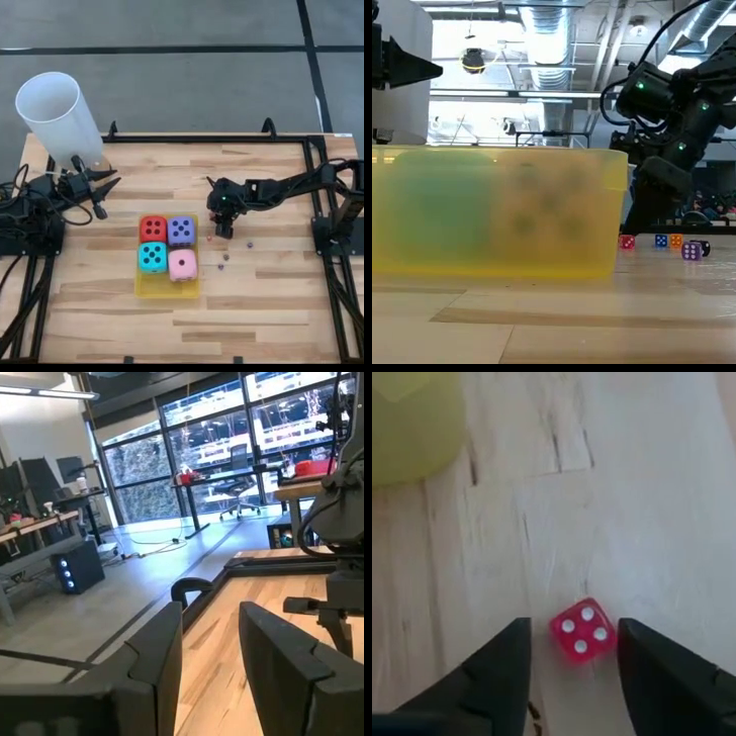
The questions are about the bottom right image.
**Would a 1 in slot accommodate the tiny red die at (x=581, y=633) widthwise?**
yes

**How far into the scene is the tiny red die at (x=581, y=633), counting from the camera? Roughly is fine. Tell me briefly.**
In camera coordinates, the tiny red die at (x=581, y=633) has a depth of 11 cm.

